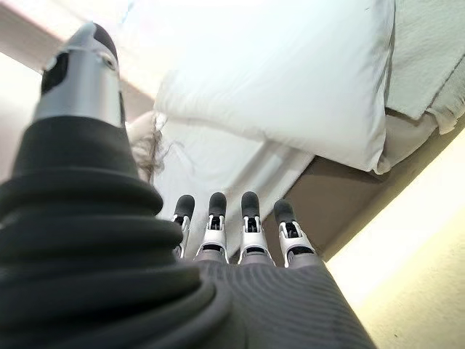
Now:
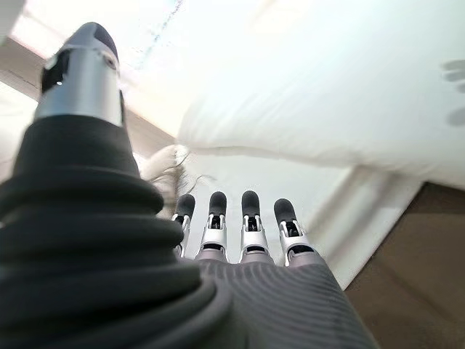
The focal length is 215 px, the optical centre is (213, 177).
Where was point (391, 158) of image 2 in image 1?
[283, 136]
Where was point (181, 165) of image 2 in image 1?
[159, 132]
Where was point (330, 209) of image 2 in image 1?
[250, 170]
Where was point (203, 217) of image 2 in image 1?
[172, 177]
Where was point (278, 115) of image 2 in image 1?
[222, 97]
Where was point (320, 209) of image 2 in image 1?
[243, 170]
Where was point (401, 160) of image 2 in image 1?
[288, 137]
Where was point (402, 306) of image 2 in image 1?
hidden
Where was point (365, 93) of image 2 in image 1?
[272, 87]
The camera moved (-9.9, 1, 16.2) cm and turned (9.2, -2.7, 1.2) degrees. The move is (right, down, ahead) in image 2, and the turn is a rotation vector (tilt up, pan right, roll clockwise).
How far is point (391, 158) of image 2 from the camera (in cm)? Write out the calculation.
Match in image 1: (283, 136)
Lens distortion: small
With the camera's turn undone = (283, 136) rotated by (-9.2, 2.7, -1.2) degrees = (293, 169)
Disparity in x = 293 - 391 = -98 px
Pixels from centre = 293 - 213 = 80 px
Depth = (focal length * move right - pixels from centre * move ahead) / disparity = (215 * (-9.9) - 80 * 16.2) / (-98) = (-2128.5 - 1296) / (-98) = -3424.5 / (-98) = 34.9 cm
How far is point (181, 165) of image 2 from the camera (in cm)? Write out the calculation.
Match in image 1: (159, 132)
Lens distortion: small
With the camera's turn undone = (159, 132) rotated by (-9.2, 2.7, -1.2) degrees = (170, 168)
Disparity in x = 170 - 181 = -11 px
Pixels from centre = 170 - 213 = -43 px
Depth = (focal length * move right - pixels from centre * move ahead) / disparity = (215 * (-9.9) - (-43) * 16.2) / (-11) = (-2128.5 - (-696.6)) / (-11) = -1431.9 / (-11) = 130.2 cm
